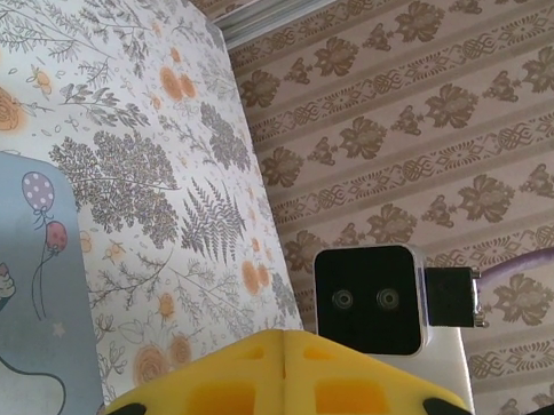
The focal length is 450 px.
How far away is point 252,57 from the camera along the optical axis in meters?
0.754

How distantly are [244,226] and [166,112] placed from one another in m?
0.173

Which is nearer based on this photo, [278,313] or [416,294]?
[416,294]

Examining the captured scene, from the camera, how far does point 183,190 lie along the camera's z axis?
445 mm

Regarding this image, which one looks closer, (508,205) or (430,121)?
(508,205)

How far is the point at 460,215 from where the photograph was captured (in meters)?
0.625

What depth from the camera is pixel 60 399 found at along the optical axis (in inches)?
6.38

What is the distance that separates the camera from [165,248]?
1.262 feet

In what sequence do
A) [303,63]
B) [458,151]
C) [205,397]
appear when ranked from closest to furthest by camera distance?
[205,397], [458,151], [303,63]

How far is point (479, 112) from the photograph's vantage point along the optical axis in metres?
0.625

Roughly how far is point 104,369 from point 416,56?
59.3 cm

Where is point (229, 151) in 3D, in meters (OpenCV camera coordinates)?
(-0.063, -0.074, 0.587)

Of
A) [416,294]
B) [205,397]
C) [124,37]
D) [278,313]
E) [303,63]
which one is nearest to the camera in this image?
[205,397]

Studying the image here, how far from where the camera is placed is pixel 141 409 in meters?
0.064

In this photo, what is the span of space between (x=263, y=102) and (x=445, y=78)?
0.286 m

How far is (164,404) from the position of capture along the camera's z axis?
0.065 metres

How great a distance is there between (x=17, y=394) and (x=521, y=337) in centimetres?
61.0

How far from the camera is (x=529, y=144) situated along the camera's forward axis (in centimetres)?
60.1

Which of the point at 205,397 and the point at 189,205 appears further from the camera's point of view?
the point at 189,205

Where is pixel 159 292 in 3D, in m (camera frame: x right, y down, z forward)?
(-0.094, 0.068, 0.360)

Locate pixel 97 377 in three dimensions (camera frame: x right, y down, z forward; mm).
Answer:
(-72, 68, 181)

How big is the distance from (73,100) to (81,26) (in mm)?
81

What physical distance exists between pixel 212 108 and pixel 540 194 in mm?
452
